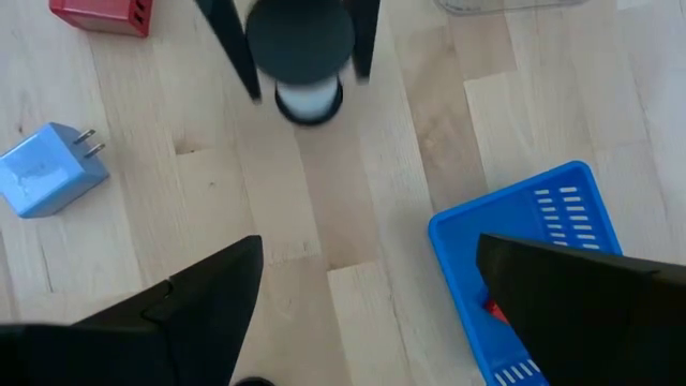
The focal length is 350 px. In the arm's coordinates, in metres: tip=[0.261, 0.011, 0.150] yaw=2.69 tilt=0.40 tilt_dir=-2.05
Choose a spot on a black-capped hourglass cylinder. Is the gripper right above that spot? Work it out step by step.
Black-capped hourglass cylinder: at (298, 30)
Spot straight below the gripper: (352, 224)
Error right in the picture ~ -0.029 m
Error up in the picture ~ 0.088 m
Picture right, in the arm's axes = (cos(yaw), sin(yaw)) = (cos(2.69), sin(2.69)) = (-0.900, 0.436)
Picture up, in the arm's axes = (-sin(yaw), cos(yaw)) = (-0.436, -0.900)
Move = error right * picture right + error up * picture up = -0.029 * (-0.900, 0.436) + 0.088 * (-0.436, -0.900) = (-0.012, -0.092) m
Target = tip + move = (0.261, 0.011) + (-0.012, -0.092) = (0.249, -0.081) m
Distance to move = sqrt((-0.012)**2 + (-0.092)**2) = 0.093 m
Lined up (within 0.02 m)? 0.093 >= 0.02, so no
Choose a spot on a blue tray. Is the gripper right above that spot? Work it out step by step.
Blue tray: at (549, 209)
Spot straight below the gripper: (352, 224)
Error right in the picture ~ 0.151 m
Error up in the picture ~ 0.012 m
Picture right, in the arm's axes = (cos(yaw), sin(yaw)) = (cos(2.69), sin(2.69)) = (-0.900, 0.436)
Picture up, in the arm's axes = (-sin(yaw), cos(yaw)) = (-0.436, -0.900)
Move = error right * picture right + error up * picture up = 0.151 * (-0.900, 0.436) + 0.012 * (-0.436, -0.900) = (-0.141, 0.055) m
Target = tip + move = (0.261, 0.011) + (-0.141, 0.055) = (0.120, 0.066) m
Distance to move = sqrt((-0.141)**2 + 0.055**2) = 0.151 m
Lined up (within 0.02 m)? 0.151 >= 0.02, so no
